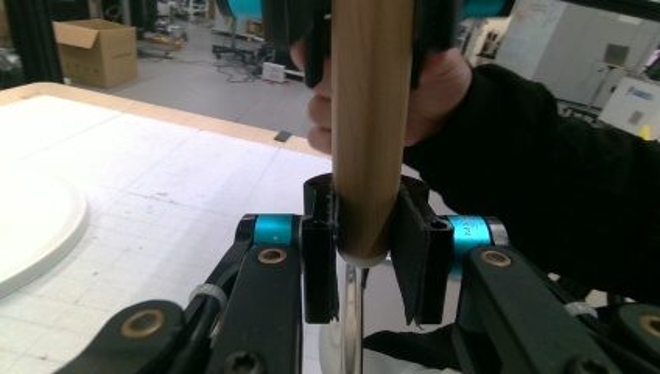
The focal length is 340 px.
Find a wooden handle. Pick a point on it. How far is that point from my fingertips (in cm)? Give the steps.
Where the fingertips would meet: pixel (358, 209), depth ≈ 11.4 cm
Wooden handle: pixel (372, 22), depth ≈ 7.6 cm
Forward = object depth − fingertip depth = 7.6 − 11.4 = -3.8 cm
Right of the fingertips ≈ 0.0 cm
Down from the fingertips ≈ -4.5 cm
Distance = √(forward² + right² + down²) = √((-3.8)² + 0.0² + (-4.5)²) = 5.9 cm
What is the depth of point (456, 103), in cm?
20.4
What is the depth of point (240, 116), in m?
2.27
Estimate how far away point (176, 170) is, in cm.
41.2
